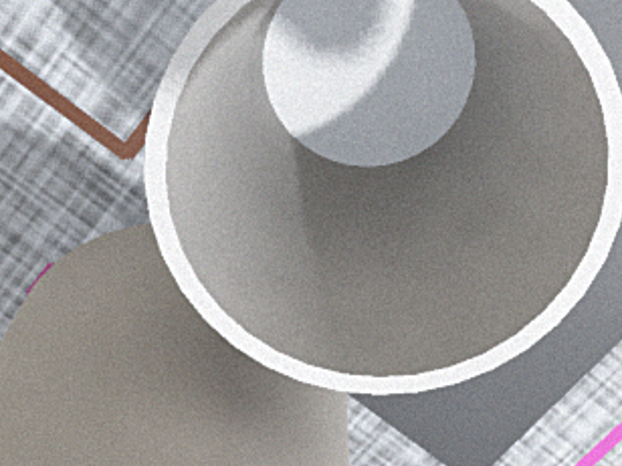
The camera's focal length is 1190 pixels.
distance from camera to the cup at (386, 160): 0.248 m
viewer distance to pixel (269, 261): 0.201 m
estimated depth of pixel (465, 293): 0.196 m
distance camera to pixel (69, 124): 0.250 m
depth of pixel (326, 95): 0.243 m
